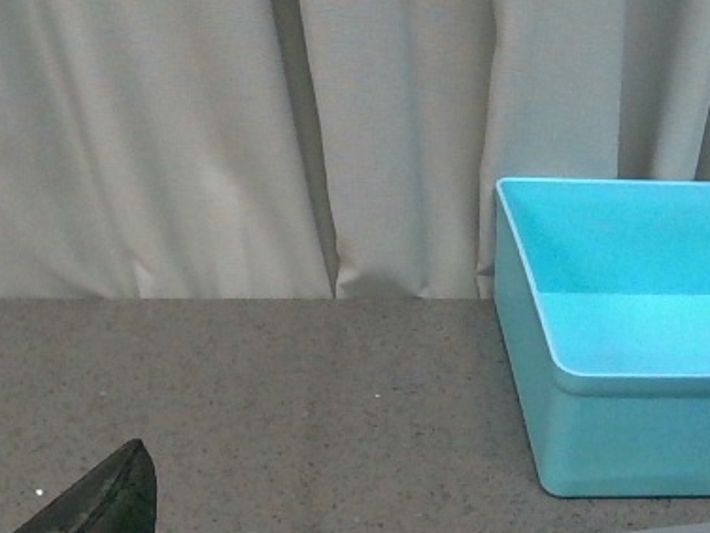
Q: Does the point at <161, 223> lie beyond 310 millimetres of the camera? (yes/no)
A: yes
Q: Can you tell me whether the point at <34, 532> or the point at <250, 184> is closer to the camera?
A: the point at <34, 532>
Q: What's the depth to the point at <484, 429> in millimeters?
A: 492 millimetres
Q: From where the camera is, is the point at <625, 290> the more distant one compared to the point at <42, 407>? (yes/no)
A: yes
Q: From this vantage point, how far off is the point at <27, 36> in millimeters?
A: 537 millimetres
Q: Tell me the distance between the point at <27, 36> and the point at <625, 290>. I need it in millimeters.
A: 496 millimetres
